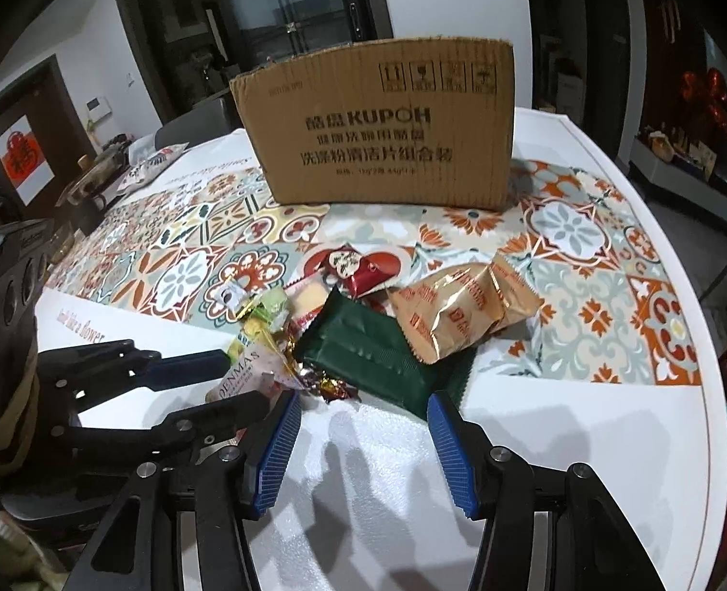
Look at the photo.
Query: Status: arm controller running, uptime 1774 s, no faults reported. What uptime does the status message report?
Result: 1774 s
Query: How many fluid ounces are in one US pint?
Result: 16 fluid ounces
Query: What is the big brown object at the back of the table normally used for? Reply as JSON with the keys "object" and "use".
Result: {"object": "cardboard box", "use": "packing, storing and shipping goods"}
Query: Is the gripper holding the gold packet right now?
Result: No, the gold packet is lying on the pile and is not in the gripper.
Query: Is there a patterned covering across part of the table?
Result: Yes, there is.
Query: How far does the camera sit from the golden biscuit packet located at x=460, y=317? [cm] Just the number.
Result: 14
